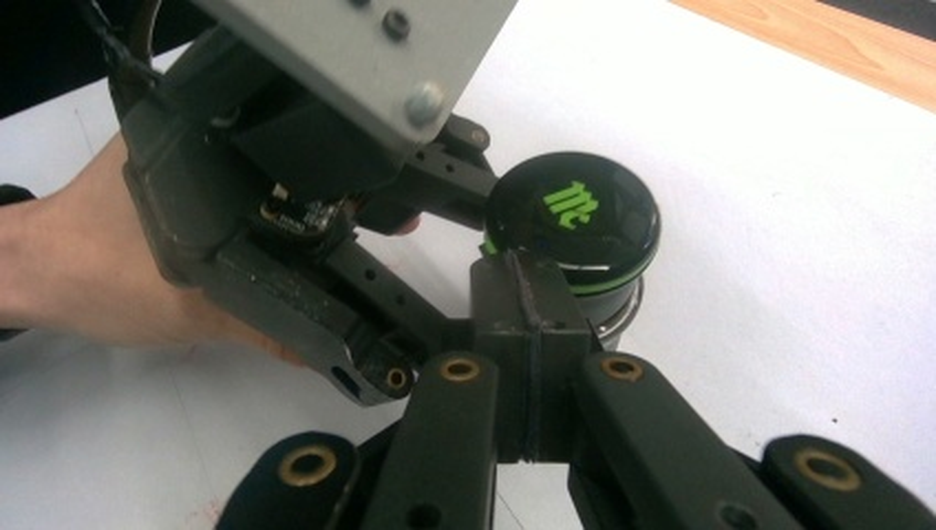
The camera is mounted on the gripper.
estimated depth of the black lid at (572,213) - 11.1 cm.
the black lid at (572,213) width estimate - 4.0 cm.
